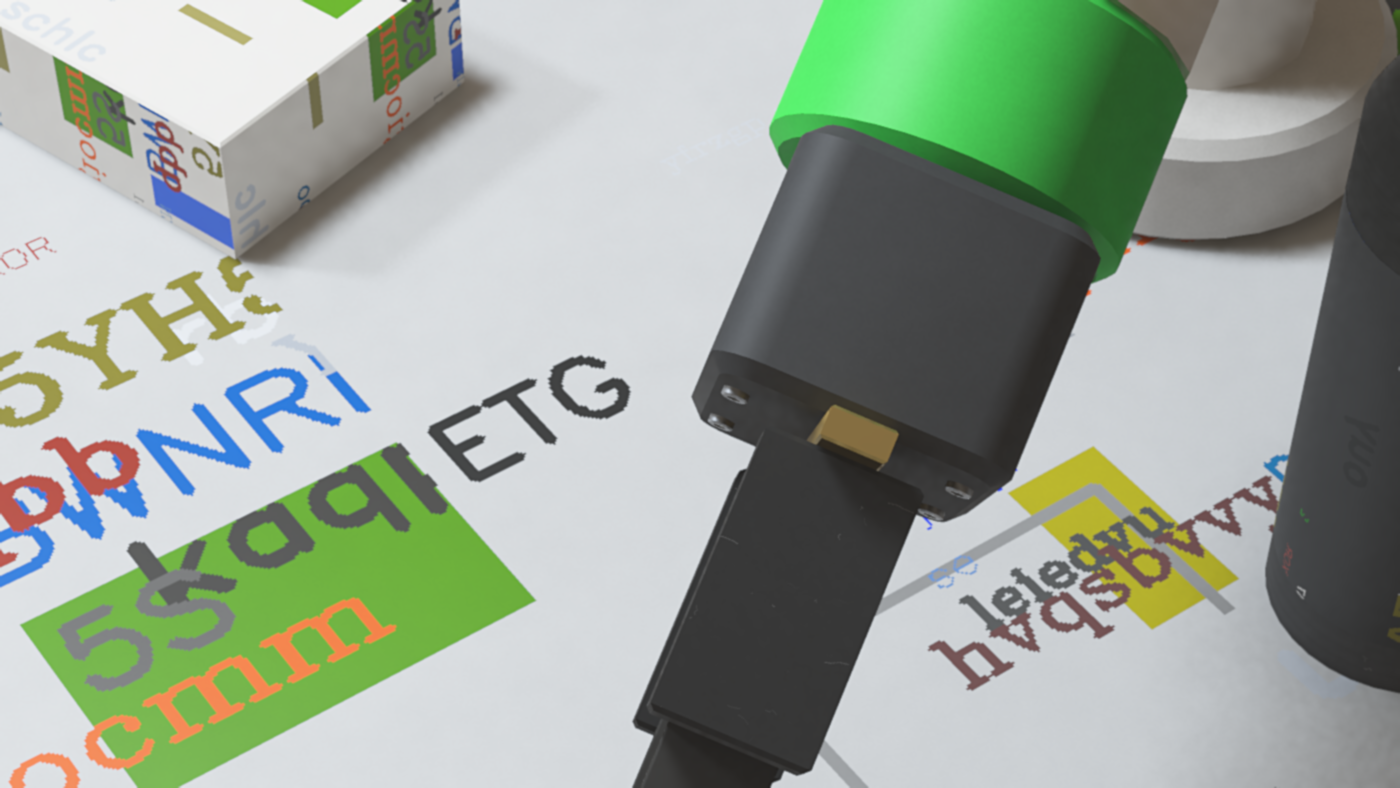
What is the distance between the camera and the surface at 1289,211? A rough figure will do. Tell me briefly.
About 81 cm.
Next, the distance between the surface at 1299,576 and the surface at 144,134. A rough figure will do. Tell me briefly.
Estimated: 32 cm.
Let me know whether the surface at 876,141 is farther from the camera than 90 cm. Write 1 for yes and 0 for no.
0
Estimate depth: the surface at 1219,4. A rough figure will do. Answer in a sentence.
It's roughly 78 cm from the lens.
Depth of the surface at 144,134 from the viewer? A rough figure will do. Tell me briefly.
80 cm, roughly.
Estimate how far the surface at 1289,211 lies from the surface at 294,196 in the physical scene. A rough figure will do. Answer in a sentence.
My estimate is 26 cm.
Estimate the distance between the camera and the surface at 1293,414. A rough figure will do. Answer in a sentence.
It's about 77 cm away.
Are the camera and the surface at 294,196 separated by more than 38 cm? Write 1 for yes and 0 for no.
1
